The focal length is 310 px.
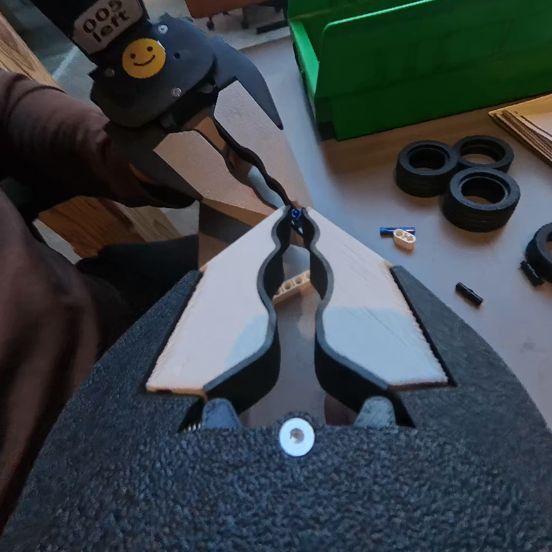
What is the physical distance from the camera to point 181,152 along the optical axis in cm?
16.9

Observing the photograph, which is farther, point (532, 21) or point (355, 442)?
point (532, 21)

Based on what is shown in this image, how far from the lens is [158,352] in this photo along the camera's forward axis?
75 mm

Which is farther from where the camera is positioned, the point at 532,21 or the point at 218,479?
the point at 532,21

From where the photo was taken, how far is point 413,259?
0.652 feet

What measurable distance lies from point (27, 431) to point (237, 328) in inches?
8.07

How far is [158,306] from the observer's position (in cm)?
8.7

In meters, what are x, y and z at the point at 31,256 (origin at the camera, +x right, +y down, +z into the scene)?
(-0.194, -0.018, 0.261)

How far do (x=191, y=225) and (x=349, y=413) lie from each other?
1199mm

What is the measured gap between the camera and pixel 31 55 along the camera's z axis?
596 mm

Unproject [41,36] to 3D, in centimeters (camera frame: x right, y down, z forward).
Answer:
(-239.5, -248.1, 308.0)

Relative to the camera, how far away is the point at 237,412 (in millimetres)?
79

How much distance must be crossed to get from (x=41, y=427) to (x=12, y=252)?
12.7 cm

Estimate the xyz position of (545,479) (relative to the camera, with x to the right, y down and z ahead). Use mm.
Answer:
(45, 33, 51)

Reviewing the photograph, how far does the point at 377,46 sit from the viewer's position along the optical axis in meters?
0.200

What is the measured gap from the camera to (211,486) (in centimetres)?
5.1

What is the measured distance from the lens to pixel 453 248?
7.68 inches

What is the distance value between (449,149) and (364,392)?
0.217 m

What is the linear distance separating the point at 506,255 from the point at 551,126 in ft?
0.410

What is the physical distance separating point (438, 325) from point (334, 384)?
30 mm
